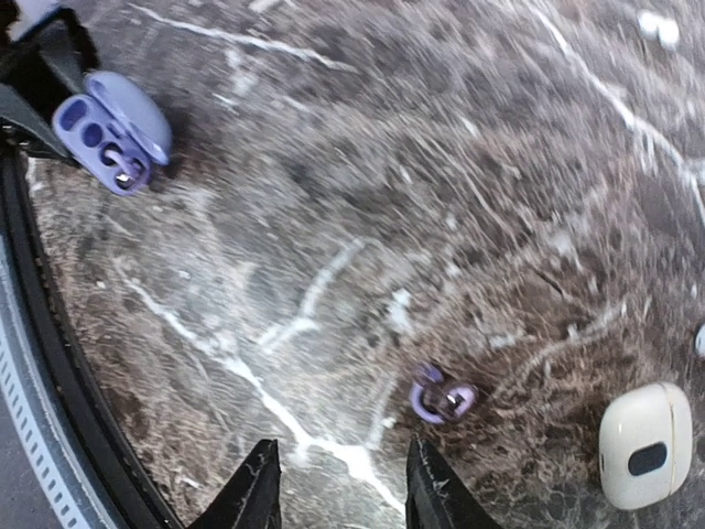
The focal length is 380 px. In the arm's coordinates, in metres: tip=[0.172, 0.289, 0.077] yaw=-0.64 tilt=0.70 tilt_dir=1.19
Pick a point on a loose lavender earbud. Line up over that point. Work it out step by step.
Loose lavender earbud: pixel (443, 399)
Spot straight below the gripper: (375, 417)
Error right in the image ~ 0.029 m
Error up in the image ~ 0.008 m
Image right, in the arm's axes = (cos(yaw), sin(yaw)) = (cos(-0.64), sin(-0.64)) = (0.802, -0.597)
Image up, in the arm's axes = (-sin(yaw), cos(yaw)) = (0.597, 0.802)
Move = error right * image right + error up * image up = 0.029 * (0.802, -0.597) + 0.008 * (0.597, 0.802) = (0.028, -0.011) m
New position = tip + move = (0.172, 0.289) + (0.028, -0.011) = (0.200, 0.278) m
Length of the move = sqrt(0.028**2 + (-0.011)**2) = 0.030 m
Lined up before moving (within 0.02 m)? 0.030 >= 0.02, so no
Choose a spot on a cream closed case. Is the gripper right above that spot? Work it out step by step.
Cream closed case: pixel (644, 444)
Spot straight below the gripper: (375, 417)
Error right in the image ~ 0.112 m
Error up in the image ~ -0.016 m
Image right, in the arm's axes = (cos(yaw), sin(yaw)) = (cos(-0.64), sin(-0.64)) = (0.802, -0.597)
Image up, in the arm's axes = (-sin(yaw), cos(yaw)) = (0.597, 0.802)
Move = error right * image right + error up * image up = 0.112 * (0.802, -0.597) + (-0.016) * (0.597, 0.802) = (0.080, -0.080) m
New position = tip + move = (0.172, 0.289) + (0.080, -0.080) = (0.252, 0.209) m
Length of the move = sqrt(0.080**2 + (-0.080)**2) = 0.113 m
Lined up (within 0.02 m)? 0.113 >= 0.02, so no
